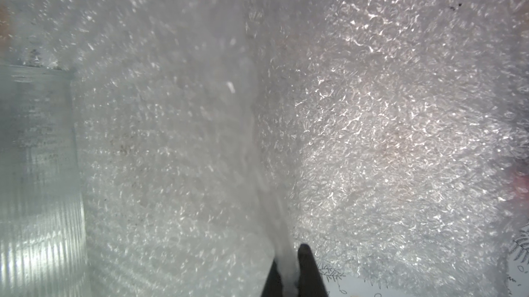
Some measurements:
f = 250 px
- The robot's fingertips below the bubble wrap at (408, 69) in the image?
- Yes.
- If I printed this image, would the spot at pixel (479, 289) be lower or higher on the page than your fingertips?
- Lower.
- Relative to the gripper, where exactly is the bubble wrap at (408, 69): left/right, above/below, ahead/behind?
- 96 mm to the right; 27 mm up; 141 mm forward.
